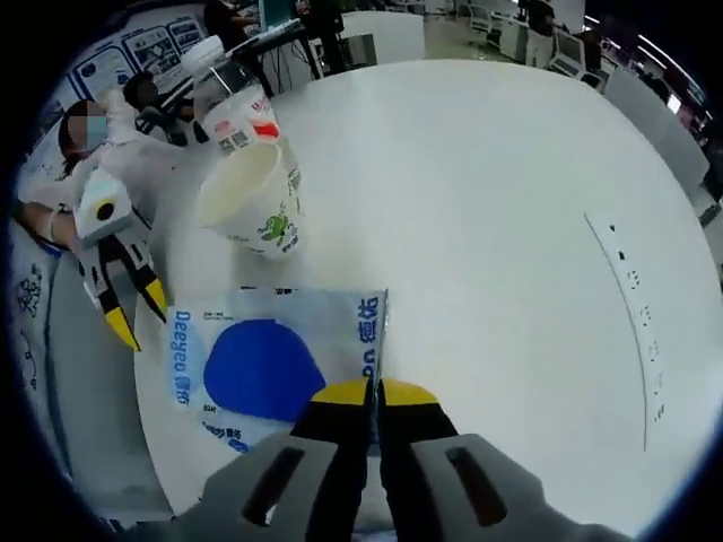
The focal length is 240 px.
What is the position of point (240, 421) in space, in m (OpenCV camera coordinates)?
(-0.102, 0.113, 0.136)

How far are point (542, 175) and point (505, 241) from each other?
11.0 centimetres

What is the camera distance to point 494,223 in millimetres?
176

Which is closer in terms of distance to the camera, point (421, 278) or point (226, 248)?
point (421, 278)

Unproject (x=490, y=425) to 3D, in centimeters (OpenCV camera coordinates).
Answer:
(7.9, 10.1, 12.2)

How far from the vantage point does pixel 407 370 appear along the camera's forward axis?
14.5 cm

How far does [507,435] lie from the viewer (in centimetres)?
11.6

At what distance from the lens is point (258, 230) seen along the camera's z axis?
14.1cm

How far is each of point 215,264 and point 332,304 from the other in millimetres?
141

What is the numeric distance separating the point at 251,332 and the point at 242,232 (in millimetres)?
75

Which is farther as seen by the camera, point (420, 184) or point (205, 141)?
point (205, 141)

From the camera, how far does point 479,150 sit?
0.691ft

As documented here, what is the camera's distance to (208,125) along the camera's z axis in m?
0.12

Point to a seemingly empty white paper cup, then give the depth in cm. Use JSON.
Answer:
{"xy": [253, 203], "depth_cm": 12.2}

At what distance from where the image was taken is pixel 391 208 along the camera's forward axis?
0.19m

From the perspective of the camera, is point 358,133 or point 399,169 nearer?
point 399,169

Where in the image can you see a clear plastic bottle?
(235, 108)

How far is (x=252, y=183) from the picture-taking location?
158mm

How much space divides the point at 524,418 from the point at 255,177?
0.26 m
